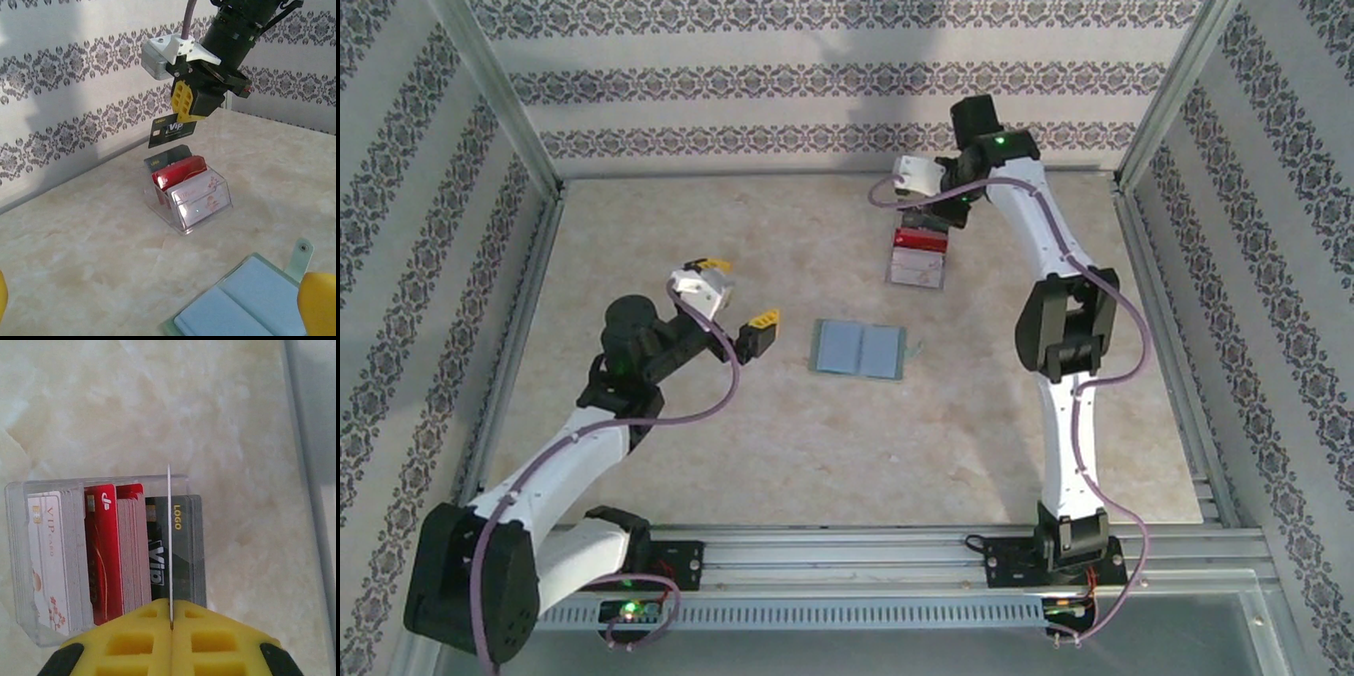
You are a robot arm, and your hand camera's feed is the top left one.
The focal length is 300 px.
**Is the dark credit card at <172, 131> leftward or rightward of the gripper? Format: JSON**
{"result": "right"}

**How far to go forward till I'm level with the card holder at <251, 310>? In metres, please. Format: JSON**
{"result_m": 0.152}

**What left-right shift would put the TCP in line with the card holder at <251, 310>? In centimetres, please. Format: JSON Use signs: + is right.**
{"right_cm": 10.8}

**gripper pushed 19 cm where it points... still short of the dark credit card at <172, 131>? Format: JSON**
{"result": true}

